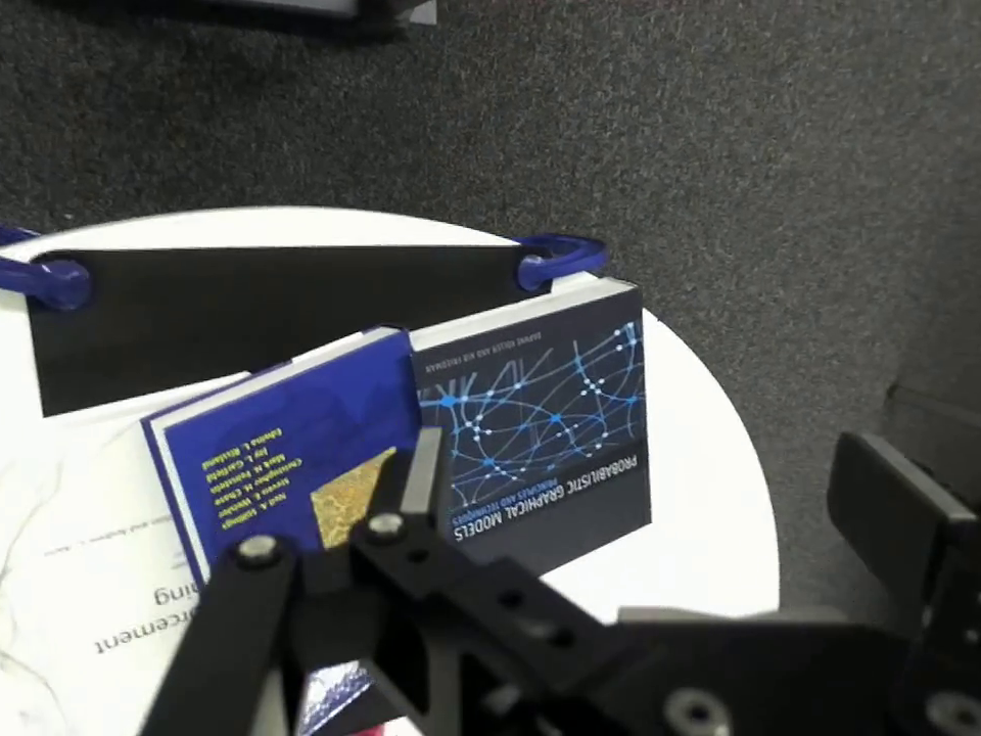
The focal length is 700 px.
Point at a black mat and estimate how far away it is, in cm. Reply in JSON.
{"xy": [276, 305], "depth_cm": 48.6}
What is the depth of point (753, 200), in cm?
167.3
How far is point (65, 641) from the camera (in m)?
0.444
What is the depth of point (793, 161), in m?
1.702
